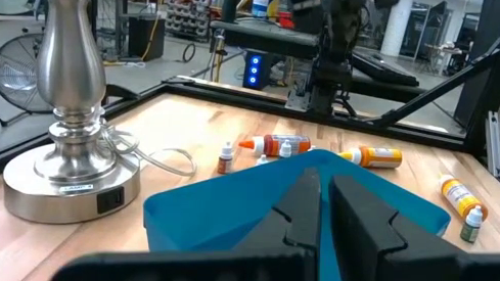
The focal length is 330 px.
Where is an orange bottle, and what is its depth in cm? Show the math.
Location: (265, 144)
Endpoints: (239, 145), (310, 145)
Span in the image = 310 − 239 = 71 px
Physical span ≈ 13.0 cm
Distance = focal length × physical span / span in the image = 330 × 13.0 / 71 = 60.4 cm
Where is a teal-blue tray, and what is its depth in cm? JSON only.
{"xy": [200, 216], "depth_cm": 33.4}
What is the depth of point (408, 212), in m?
0.386
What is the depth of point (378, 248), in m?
0.062
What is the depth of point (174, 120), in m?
0.701
